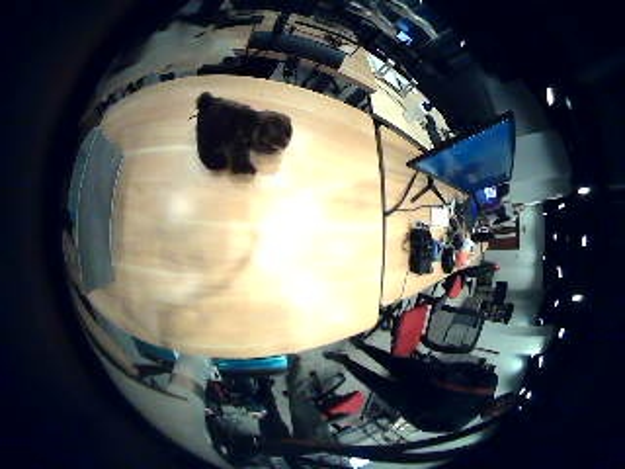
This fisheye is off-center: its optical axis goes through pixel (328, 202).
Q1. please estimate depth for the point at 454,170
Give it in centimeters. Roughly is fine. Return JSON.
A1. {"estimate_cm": 49}

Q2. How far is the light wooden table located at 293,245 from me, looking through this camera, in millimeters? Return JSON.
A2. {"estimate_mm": 317}

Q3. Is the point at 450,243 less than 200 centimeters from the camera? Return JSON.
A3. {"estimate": true}

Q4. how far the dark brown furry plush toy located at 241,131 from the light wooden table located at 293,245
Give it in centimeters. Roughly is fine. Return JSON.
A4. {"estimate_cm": 25}

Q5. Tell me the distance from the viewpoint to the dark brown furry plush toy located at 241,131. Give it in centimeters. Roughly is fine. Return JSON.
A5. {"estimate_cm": 22}

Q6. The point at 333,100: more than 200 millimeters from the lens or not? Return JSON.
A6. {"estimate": true}

